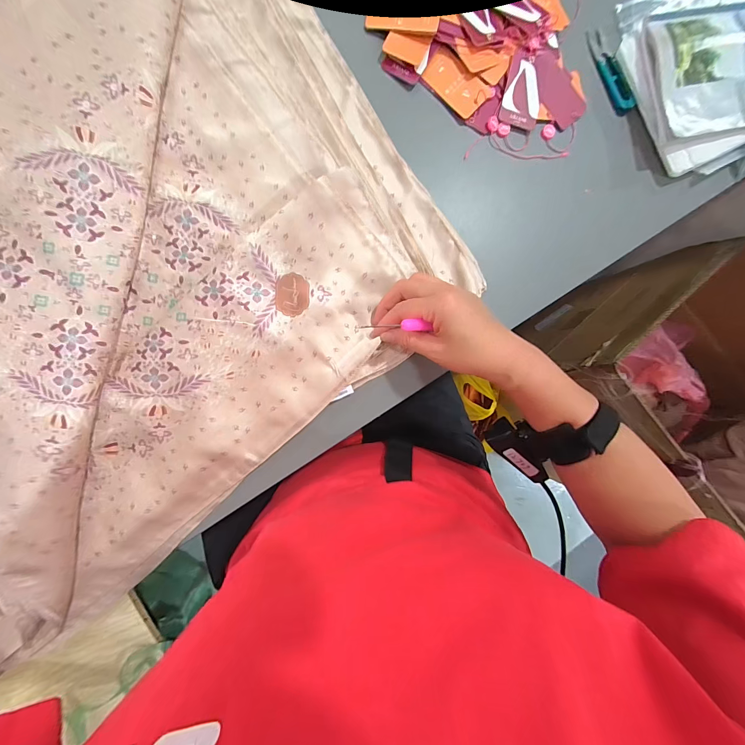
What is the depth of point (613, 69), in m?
0.386
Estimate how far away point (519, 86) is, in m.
0.377
